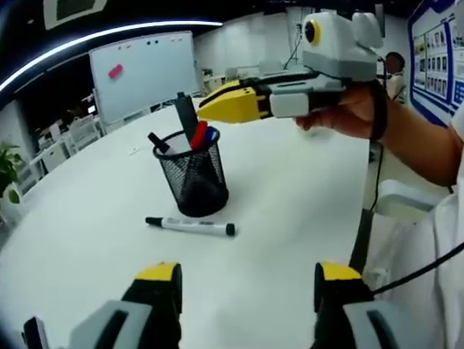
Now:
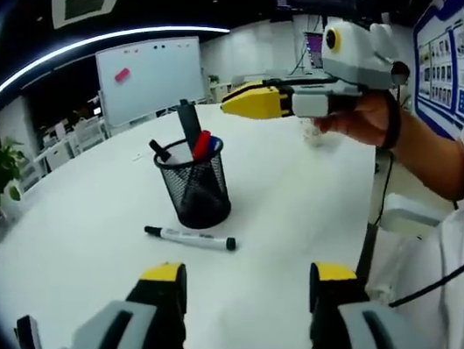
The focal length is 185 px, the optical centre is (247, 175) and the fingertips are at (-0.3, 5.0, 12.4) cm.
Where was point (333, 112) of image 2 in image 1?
[315, 109]
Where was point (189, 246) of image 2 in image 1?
[190, 233]
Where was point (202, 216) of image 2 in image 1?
[201, 204]
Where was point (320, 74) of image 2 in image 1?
[301, 68]
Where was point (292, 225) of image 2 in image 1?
[289, 211]
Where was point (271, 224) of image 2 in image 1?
[268, 210]
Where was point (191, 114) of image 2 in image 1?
[188, 106]
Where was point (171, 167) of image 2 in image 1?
[170, 157]
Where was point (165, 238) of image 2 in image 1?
[166, 227]
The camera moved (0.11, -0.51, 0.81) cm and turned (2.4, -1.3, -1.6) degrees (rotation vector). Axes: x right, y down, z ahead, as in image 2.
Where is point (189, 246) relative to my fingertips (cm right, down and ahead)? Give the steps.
In image 1: (190, 233)
Lens distortion: small
Without the rotation = (190, 233) rotated by (-2.4, 1.3, 1.6) degrees = (192, 240)
Disparity in y = 240 - 246 = -6 px, too small to triangulate
Depth by eye ≈ 20.9 cm
Right of the camera ≈ -7.2 cm
Down from the camera ≈ 8.7 cm
Offset = (right, down, depth) - fingertips = (-7.2, 8.7, 20.9) - (-0.3, 5.0, 12.4) = (-6.9, 3.7, 8.5) cm
Between the fingers? no
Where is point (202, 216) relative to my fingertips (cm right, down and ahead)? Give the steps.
In image 1: (201, 204)
Lens distortion: small
Without the rotation = (201, 204) rotated by (-2.4, 1.3, 1.6) degrees = (204, 211)
Disparity in y = 211 - 216 = -5 px, too small to triangulate
Depth by eye ≈ 22.4 cm
Right of the camera ≈ -5.7 cm
Down from the camera ≈ 5.1 cm
Offset = (right, down, depth) - fingertips = (-5.7, 5.1, 22.4) - (-0.3, 5.0, 12.4) = (-5.4, 0.1, 10.0) cm
Between the fingers? no
